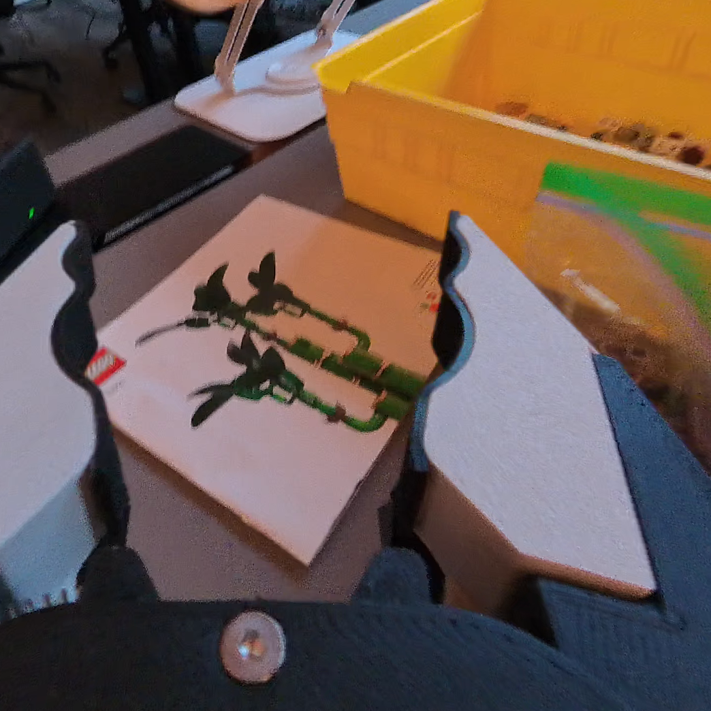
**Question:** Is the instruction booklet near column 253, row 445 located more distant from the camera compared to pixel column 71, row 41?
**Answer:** No

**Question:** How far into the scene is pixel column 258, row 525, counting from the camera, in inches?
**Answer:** The range from the camera to pixel column 258, row 525 is 9.5 in.

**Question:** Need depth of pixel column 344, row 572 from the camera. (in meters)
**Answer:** The distance between the lens and pixel column 344, row 572 is 0.235 m.

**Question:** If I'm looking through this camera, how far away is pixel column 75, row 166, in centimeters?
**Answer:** The distance between the lens and pixel column 75, row 166 is 43.8 cm.

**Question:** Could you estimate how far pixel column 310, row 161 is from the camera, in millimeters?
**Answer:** The z-distance from the camera to pixel column 310, row 161 is 424 mm.

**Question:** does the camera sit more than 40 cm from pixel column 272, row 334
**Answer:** No

